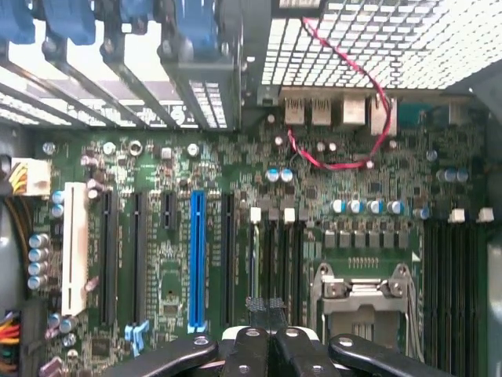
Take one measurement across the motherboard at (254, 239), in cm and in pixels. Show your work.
Physical span ≈ 26.4 cm
Endpoints: (49, 254), (423, 228)
Apparent span = √((423 − 49)² + (254 − 228)²) = 375 px
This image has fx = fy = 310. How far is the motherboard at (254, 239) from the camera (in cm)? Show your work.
Distance = focal length × physical span ÷ apparent span = 310 × 26.4 ÷ 375 = 21.8 cm
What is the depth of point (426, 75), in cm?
16.6
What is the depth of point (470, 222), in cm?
20.8
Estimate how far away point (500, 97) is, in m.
0.162
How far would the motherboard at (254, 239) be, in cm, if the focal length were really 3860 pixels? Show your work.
Distance = focal length × physical span ÷ apparent span = 3860 × 26.4 ÷ 375 = 271.7 cm
